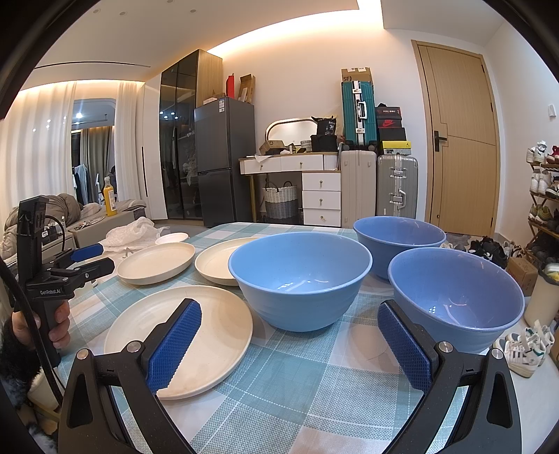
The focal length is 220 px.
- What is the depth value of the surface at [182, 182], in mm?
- 2845 millimeters
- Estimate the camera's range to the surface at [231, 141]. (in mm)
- 2189 millimeters
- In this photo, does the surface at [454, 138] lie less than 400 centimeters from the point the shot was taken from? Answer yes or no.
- yes
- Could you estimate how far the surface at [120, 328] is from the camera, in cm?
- 22.1 centimeters
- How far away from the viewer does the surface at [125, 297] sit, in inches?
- 13.1 inches
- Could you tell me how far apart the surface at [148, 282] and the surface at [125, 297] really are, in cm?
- 6.3 centimeters
